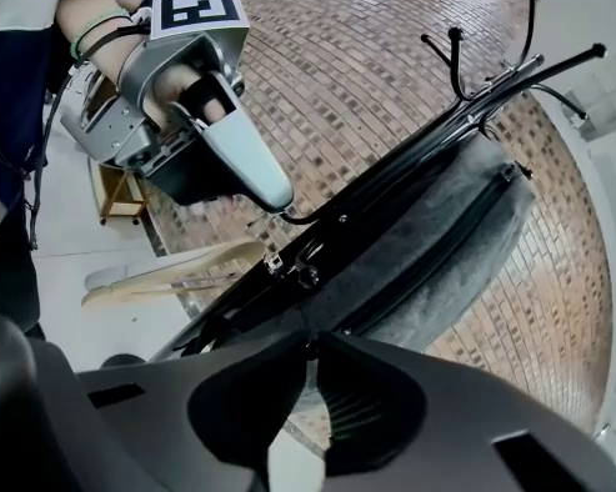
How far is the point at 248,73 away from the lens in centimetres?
83.2

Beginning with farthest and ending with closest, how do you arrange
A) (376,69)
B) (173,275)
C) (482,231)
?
(376,69), (173,275), (482,231)

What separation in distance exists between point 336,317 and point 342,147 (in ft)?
2.632

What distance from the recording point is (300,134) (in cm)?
79.9

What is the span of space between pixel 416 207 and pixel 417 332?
0.291 feet

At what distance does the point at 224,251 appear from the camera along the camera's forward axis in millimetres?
288

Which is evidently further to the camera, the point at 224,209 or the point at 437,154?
the point at 224,209

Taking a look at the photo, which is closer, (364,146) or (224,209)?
(364,146)

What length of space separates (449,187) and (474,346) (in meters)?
1.074

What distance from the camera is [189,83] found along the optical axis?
0.300 ft

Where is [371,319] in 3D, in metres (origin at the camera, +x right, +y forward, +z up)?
(0.042, 0.117, -0.049)

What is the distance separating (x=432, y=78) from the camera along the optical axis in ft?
2.005

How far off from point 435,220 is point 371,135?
2.600ft

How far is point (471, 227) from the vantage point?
0.101 m

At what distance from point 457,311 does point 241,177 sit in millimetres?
186

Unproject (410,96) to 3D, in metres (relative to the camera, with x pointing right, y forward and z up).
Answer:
(0.463, 0.656, 0.686)

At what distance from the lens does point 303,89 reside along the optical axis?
77.0 centimetres

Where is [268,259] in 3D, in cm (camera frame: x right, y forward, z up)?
(-6.0, 28.0, -2.0)

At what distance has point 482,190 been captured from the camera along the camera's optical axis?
0.338 ft

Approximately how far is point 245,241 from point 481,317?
1.048m

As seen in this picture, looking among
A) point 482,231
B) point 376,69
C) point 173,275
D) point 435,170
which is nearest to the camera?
point 482,231

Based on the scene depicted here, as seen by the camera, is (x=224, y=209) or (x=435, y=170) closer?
(x=435, y=170)

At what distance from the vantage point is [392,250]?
0.123m
